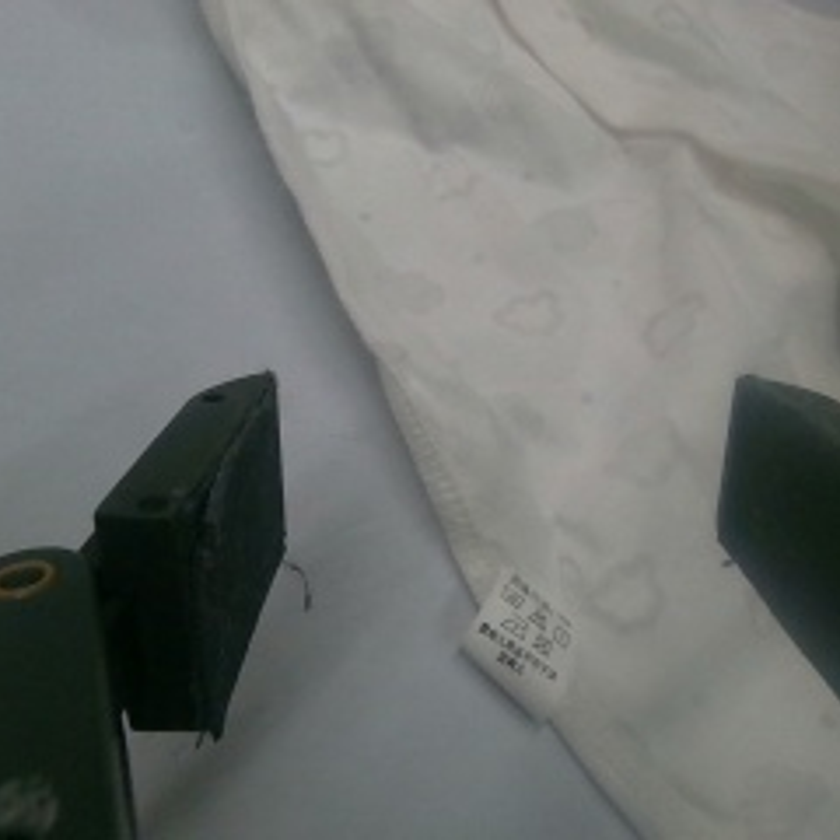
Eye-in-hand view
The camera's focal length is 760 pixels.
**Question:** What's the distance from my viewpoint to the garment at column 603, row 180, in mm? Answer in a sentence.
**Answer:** The garment at column 603, row 180 has a depth from the camera of 212 millimeters.

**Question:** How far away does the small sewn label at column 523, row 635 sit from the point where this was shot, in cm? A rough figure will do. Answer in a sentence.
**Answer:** Relative to the camera, the small sewn label at column 523, row 635 sits at a depth of 14 centimeters.

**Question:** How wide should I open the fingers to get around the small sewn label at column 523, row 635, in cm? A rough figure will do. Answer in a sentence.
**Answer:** The span of the small sewn label at column 523, row 635 from edge to edge is 2 centimeters.

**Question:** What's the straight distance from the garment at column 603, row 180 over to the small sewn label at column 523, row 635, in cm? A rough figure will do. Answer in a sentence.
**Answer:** The garment at column 603, row 180 and the small sewn label at column 523, row 635 sit about 13 centimeters from each other.

